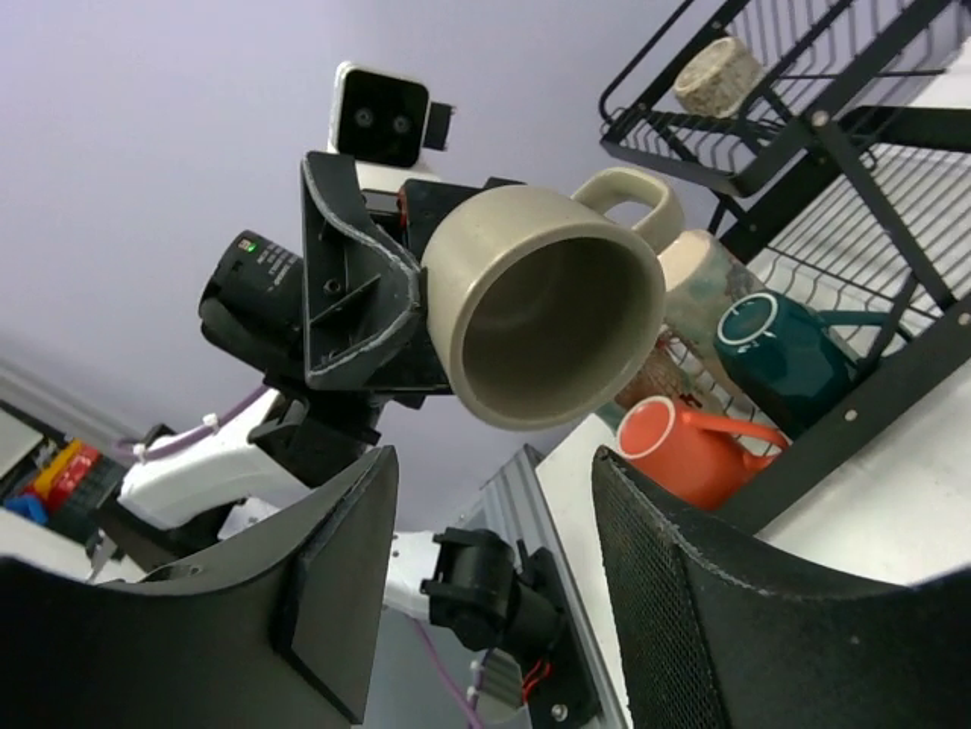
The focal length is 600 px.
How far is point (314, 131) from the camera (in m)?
0.633
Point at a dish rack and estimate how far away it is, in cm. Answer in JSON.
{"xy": [821, 110], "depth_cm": 32.3}
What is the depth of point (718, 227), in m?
0.639
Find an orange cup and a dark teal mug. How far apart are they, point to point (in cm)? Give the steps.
Orange cup: at (683, 447), depth ≈ 43.9 cm
Dark teal mug: at (777, 348), depth ≈ 40.7 cm
Gap in the image plane ≈ 9.0 cm
Depth gap = 43.9 - 40.7 = 3.2 cm
Total distance = √(gap in the image plane² + depth gap²) = √(9.0² + 3.2²) = 9.6 cm
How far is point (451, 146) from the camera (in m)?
0.659
